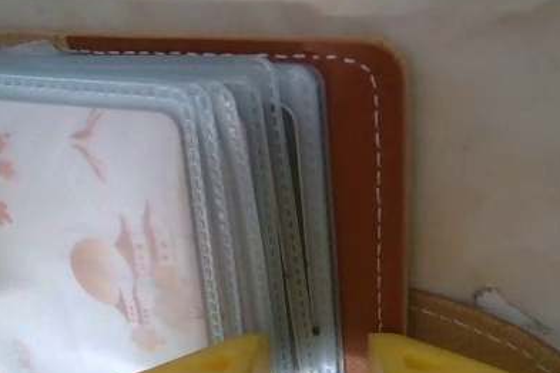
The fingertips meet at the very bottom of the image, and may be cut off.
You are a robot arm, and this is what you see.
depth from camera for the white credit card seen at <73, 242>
approx. 9.1 centimeters
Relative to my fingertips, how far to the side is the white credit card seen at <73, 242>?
left 4.0 centimeters
